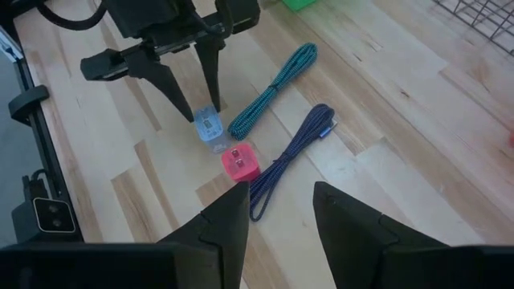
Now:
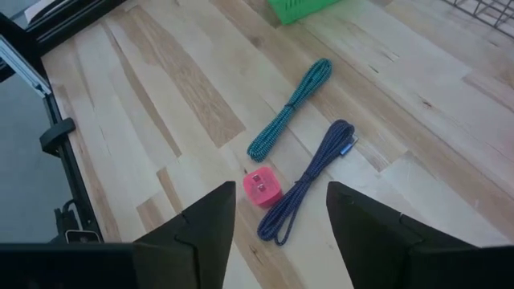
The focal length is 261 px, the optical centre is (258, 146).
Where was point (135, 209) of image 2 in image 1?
[109, 182]
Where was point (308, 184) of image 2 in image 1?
[286, 163]
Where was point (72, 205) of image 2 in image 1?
[42, 174]
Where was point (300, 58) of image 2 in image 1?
[288, 42]
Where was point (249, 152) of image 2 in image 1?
[230, 129]
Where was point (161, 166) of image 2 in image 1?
[140, 140]
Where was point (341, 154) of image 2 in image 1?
[320, 137]
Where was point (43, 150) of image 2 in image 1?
[12, 117]
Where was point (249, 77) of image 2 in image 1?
[235, 56]
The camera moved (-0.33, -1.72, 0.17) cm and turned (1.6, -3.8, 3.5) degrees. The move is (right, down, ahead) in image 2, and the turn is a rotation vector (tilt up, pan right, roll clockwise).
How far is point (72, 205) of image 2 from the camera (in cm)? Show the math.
Same point in image 1: (42, 174)
Lens distortion: small
With the camera's turn undone = (42, 174) rotated by (-1.6, 3.8, -3.5) degrees = (71, 192)
Disparity in y = 192 - 205 = -13 px
Pixels from centre = 192 - 146 = 46 px
Depth = (focal length * move down - pixels from centre * move ahead) / disparity = (261 * (-1.72) - 46 * 0.17) / (-13) = (-448.92 - 7.82) / (-13) = -456.74 / (-13) = 35.1 cm
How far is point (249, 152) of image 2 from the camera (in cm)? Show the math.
Same point in image 1: (230, 129)
Lens distortion: small
With the camera's turn undone = (230, 129) rotated by (-1.6, 3.8, -3.5) degrees = (247, 138)
Disparity in y = 138 - 152 = -14 px
Pixels from centre = 138 - 146 = -8 px
Depth = (focal length * move down - pixels from centre * move ahead) / disparity = (261 * (-1.72) - (-8) * 0.17) / (-14) = (-448.92 - (-1.36)) / (-14) = -447.56 / (-14) = 32.0 cm
